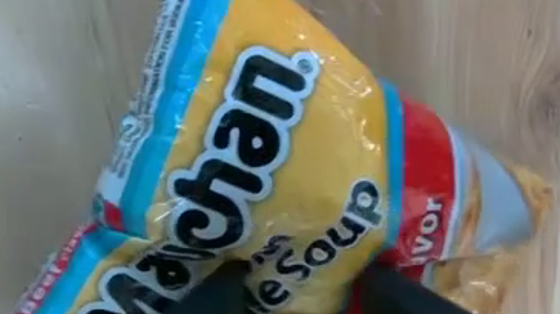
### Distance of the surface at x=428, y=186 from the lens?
Approximately 9.2cm.

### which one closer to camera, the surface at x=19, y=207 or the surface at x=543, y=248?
The surface at x=19, y=207.

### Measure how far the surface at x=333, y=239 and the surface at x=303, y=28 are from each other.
Approximately 3.6cm.

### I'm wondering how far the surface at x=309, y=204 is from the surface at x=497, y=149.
Approximately 6.2cm.

